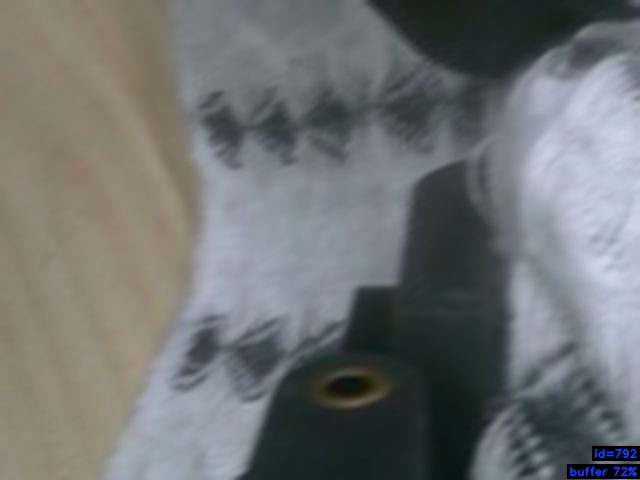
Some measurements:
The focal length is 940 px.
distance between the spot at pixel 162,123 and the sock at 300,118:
50 mm
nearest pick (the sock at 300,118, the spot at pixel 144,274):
the sock at 300,118
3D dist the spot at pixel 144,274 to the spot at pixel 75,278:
11 mm
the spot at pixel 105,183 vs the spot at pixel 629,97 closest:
the spot at pixel 629,97
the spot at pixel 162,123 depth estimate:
166 mm
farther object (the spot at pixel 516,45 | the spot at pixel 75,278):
the spot at pixel 75,278
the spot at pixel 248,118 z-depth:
129 mm
